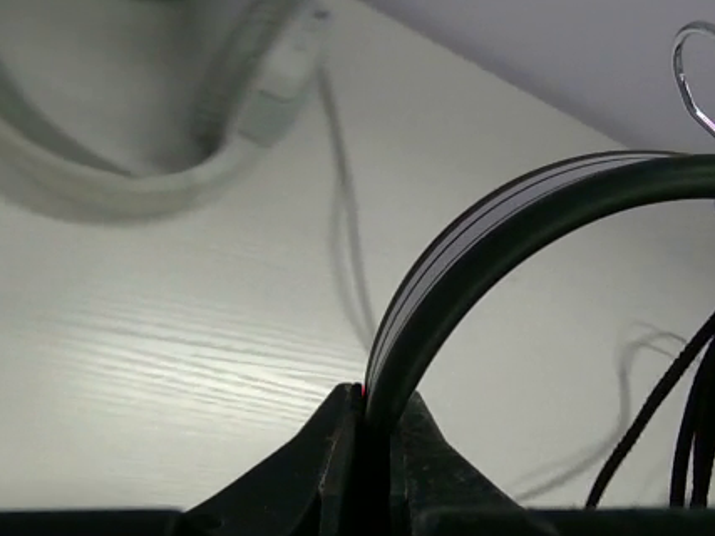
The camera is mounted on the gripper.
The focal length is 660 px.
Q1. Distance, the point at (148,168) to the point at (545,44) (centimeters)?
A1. 36.3 cm

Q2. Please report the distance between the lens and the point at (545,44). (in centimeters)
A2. 57.8 cm

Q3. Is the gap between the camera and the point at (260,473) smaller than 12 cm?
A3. Yes

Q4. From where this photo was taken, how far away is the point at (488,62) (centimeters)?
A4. 60.1 cm

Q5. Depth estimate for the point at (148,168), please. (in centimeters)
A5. 40.3 cm

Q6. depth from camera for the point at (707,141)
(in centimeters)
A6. 68.1 cm

